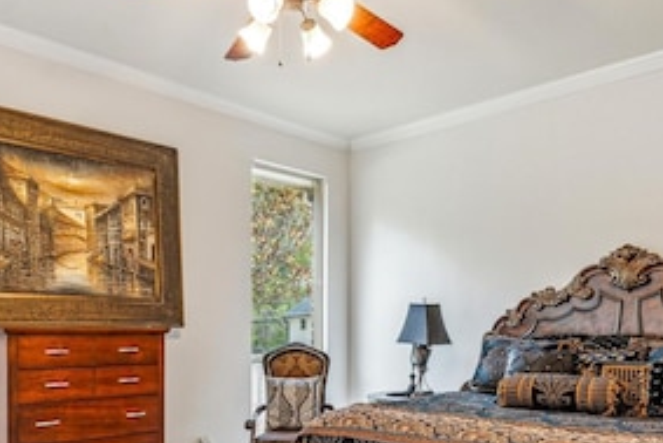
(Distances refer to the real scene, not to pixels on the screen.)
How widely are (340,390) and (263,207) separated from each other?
1709 millimetres

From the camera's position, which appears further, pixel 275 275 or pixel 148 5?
pixel 275 275

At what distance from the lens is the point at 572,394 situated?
3.20 meters

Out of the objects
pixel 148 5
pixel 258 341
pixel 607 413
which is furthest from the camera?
pixel 258 341

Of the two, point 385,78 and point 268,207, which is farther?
point 268,207

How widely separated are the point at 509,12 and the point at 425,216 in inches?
78.7

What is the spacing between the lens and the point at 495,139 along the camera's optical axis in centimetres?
508

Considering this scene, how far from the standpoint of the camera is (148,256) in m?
4.47

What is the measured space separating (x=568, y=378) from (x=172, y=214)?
110 inches

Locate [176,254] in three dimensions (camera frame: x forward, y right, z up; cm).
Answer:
(461, -107, -25)

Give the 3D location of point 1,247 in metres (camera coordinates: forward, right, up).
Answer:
(3.79, -1.87, -0.16)

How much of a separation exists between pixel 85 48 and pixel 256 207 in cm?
174

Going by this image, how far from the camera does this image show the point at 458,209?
521 cm

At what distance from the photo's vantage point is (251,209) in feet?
17.4

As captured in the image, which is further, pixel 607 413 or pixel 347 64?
pixel 347 64

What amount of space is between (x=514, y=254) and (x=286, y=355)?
1.80 m

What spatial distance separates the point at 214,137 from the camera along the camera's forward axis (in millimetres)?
5068

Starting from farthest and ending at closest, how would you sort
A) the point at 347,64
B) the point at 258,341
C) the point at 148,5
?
the point at 258,341 → the point at 347,64 → the point at 148,5

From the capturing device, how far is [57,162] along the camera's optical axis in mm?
4128

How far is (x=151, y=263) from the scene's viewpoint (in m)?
4.47

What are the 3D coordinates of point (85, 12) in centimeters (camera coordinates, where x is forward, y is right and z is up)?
(381, -133, 109)

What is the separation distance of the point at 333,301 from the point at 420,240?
0.95 metres

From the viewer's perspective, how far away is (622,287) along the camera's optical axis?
415cm
